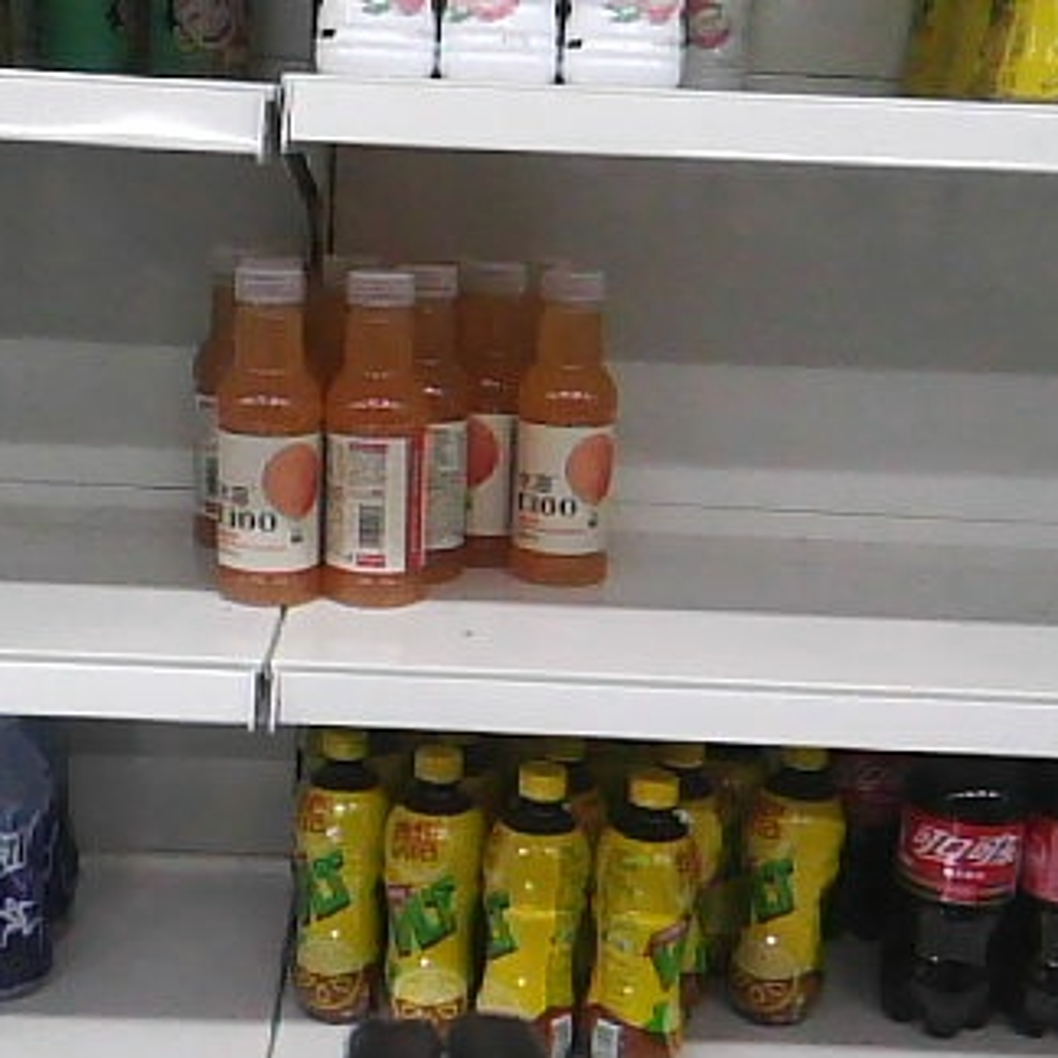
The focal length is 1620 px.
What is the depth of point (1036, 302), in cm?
114.7
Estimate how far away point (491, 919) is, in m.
1.02
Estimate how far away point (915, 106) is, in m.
0.76
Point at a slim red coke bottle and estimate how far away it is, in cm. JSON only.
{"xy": [958, 831], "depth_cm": 106.2}
